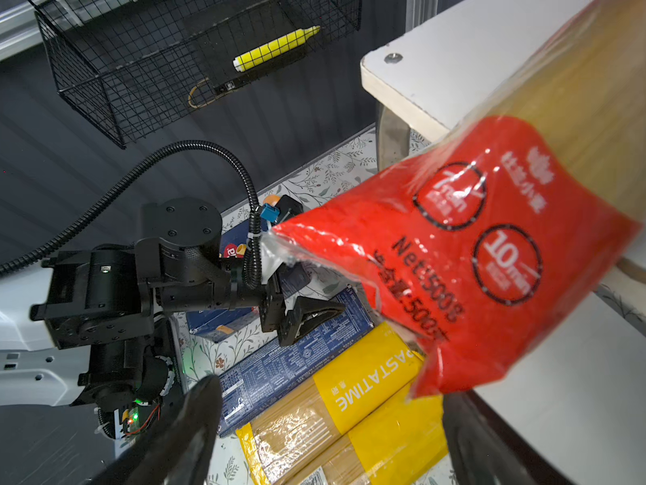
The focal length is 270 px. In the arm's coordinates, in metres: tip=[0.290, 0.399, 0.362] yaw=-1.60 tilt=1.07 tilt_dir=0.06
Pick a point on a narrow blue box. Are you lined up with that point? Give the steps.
Narrow blue box: pixel (263, 378)
Where the gripper would land if lowered straight down: (375, 426)
Offset right in the picture ≈ -0.162 m
Offset up in the picture ≈ 0.055 m
Picture right, in the arm's axes = (cos(yaw), sin(yaw)) = (cos(-1.60), sin(-1.60)) = (-0.029, -1.000)
Picture up, in the arm's axes = (-sin(yaw), cos(yaw)) = (1.000, -0.029)
Move = offset right × picture right + offset up × picture up = -0.162 × (-0.029, -1.000) + 0.055 × (1.000, -0.029) = (0.060, 0.160) m
Target = tip + move = (0.290, 0.399) + (0.060, 0.160) = (0.350, 0.559) m
Distance to move = √(0.060² + 0.160²) = 0.171 m
Lined up (within 0.02 m)? 0.171 ≥ 0.02, so no
